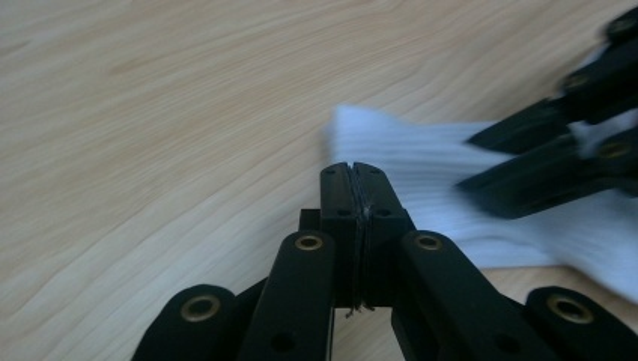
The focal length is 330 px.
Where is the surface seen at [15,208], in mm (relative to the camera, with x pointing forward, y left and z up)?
(143, 133, -13)

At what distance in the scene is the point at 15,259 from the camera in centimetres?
13.2

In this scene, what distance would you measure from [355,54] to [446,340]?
0.17 metres

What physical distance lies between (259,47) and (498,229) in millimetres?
158

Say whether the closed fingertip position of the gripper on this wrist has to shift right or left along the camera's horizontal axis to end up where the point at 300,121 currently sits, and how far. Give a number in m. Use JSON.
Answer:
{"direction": "left", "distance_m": 0.019}

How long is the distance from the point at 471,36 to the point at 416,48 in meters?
0.04

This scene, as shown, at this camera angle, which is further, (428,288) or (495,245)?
(495,245)

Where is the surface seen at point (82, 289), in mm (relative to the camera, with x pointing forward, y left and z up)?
(126, 92, -43)

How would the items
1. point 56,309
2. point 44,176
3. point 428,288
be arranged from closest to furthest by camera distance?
point 428,288
point 56,309
point 44,176

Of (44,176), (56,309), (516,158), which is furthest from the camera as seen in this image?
(44,176)

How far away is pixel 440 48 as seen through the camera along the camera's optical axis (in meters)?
0.19

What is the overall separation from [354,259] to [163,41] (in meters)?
0.19

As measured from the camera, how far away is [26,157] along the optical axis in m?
0.16

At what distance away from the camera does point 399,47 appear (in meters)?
0.19

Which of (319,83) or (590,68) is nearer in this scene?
(590,68)

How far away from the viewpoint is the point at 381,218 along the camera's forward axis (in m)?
0.07

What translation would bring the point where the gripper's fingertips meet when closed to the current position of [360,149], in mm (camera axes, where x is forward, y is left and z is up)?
(4, -5, 17)

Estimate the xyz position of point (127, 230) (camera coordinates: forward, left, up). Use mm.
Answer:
(138, 81, -22)

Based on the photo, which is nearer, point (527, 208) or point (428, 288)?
point (428, 288)

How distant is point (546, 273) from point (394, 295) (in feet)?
0.31

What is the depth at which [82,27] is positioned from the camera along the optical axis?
0.661 feet

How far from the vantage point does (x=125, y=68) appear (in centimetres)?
18.4

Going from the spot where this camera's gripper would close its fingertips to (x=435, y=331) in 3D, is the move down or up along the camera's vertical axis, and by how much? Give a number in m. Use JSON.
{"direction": "down", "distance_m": 0.018}

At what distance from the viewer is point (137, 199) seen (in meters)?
0.14

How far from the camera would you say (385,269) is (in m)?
0.07

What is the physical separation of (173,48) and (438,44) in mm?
157

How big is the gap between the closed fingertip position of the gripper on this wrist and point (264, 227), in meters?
0.04
